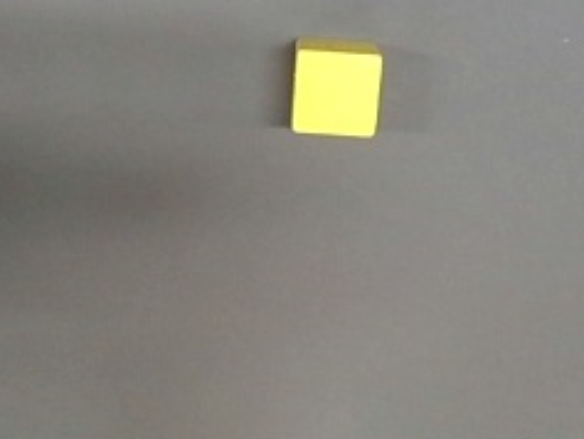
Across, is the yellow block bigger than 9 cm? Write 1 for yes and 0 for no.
0
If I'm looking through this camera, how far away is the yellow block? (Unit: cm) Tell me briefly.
Roughly 55.2 cm from the viewpoint.
